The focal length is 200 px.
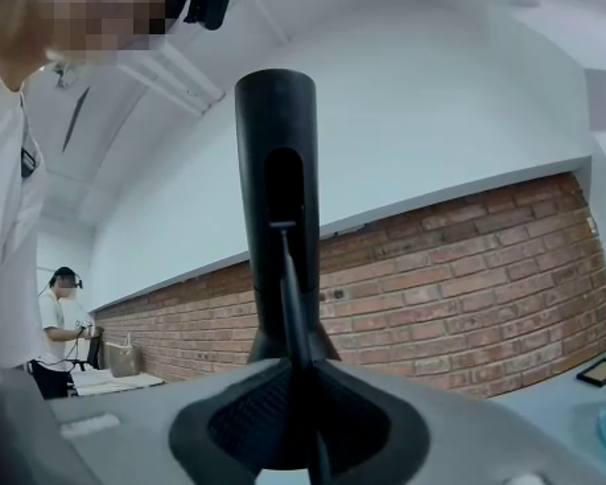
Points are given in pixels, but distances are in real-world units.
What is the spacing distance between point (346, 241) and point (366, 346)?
395mm

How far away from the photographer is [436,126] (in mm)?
581

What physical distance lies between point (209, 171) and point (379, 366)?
1.329 metres

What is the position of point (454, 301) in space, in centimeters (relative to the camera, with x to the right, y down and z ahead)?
(49.1, 18.1, 53.6)

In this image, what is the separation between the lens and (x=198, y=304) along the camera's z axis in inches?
41.98

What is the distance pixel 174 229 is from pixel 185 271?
351 millimetres

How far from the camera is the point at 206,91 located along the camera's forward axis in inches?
50.67

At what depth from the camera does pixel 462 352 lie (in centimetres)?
47.9

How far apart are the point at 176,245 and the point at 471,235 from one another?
1.462m

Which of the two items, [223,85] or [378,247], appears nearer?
[378,247]

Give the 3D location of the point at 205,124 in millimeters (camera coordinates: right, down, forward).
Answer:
(-751, -931, 1368)

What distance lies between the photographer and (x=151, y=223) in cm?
137.6

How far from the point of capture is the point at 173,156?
149.5cm

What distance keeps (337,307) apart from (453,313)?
0.400 metres

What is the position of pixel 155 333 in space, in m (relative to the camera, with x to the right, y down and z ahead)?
(-1.166, 0.693, 1.250)

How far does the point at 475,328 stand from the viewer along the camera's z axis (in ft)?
1.579

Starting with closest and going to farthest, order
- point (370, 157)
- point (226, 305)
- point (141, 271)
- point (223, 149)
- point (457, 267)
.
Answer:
point (457, 267), point (370, 157), point (226, 305), point (223, 149), point (141, 271)

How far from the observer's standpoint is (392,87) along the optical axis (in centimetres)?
69.9

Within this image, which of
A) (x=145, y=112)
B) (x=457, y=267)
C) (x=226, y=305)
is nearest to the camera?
(x=457, y=267)

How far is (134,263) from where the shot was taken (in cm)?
141.2

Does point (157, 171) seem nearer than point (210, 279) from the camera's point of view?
No

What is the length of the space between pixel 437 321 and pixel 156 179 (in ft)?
7.279

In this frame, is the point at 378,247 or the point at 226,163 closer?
the point at 378,247
